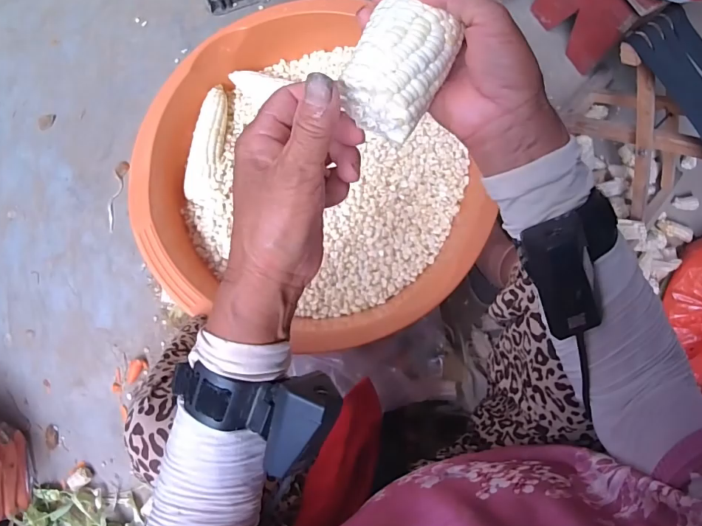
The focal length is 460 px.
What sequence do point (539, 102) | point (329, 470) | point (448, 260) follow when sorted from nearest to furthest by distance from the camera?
point (539, 102)
point (329, 470)
point (448, 260)

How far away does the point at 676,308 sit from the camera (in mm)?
697

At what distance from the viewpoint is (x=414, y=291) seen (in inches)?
24.53

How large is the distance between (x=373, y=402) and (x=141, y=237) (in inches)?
14.71

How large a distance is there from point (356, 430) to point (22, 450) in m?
0.749

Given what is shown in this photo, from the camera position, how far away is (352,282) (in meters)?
0.652

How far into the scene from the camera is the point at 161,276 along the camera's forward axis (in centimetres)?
53.8

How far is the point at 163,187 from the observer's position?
58.1cm

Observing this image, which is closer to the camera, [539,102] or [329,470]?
[539,102]

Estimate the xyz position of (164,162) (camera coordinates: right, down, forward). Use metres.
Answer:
(-0.262, -0.140, 0.589)

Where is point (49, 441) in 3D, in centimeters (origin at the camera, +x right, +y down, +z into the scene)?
(-61.3, 37.3, 72.5)

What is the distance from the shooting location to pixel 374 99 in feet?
0.739

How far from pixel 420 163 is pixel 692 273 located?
57.7 centimetres

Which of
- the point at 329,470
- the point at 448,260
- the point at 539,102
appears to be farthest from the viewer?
the point at 448,260

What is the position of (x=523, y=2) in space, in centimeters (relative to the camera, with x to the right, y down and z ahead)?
(37.3, -55.1, 80.1)

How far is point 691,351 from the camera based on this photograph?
2.191 feet

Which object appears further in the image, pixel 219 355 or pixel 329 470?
pixel 329 470

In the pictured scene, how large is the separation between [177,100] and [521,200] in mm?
531

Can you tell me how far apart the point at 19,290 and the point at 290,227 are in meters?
0.849

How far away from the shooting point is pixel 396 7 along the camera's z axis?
22.5cm

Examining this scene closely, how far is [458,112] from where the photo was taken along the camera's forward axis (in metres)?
0.248

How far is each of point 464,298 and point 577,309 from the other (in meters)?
0.535
